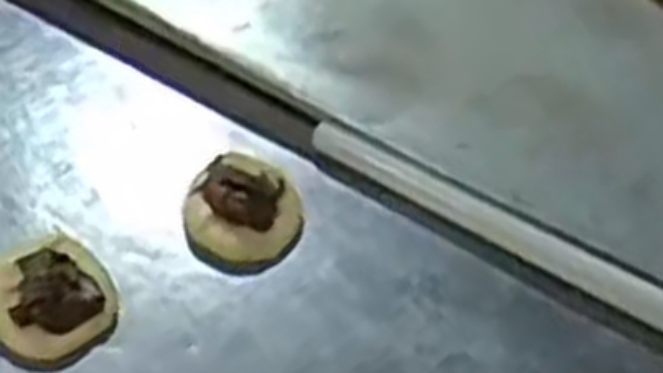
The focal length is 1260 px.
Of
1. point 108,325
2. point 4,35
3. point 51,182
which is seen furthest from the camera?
point 4,35

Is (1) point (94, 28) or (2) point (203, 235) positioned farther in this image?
(1) point (94, 28)

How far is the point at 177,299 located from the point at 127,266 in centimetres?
3.7

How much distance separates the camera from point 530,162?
77.7 centimetres

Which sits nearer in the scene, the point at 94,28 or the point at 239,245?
the point at 239,245

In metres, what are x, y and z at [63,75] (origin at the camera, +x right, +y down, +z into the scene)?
(-0.178, -0.074, 0.829)

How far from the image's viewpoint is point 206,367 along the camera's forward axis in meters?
0.687

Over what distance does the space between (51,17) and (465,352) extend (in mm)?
380

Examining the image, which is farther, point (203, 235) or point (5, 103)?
point (5, 103)

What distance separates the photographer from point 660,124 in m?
0.808

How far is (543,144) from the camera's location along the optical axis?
788 millimetres

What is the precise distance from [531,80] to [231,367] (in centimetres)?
28.6

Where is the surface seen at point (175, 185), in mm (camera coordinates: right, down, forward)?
(-95, 0, 763)

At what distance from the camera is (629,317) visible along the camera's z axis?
0.701m

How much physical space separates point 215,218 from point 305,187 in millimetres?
61

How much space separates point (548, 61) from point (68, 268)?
34.9cm

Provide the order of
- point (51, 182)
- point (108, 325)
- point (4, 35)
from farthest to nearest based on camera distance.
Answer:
point (4, 35), point (51, 182), point (108, 325)

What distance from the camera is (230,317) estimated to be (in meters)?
0.704

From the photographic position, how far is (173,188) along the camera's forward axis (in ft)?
2.499

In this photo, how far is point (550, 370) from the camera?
2.237ft

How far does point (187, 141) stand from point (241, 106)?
44 mm

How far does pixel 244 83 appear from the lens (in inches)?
32.57

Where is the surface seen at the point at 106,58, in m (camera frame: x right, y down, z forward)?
(-0.151, -0.086, 0.840)
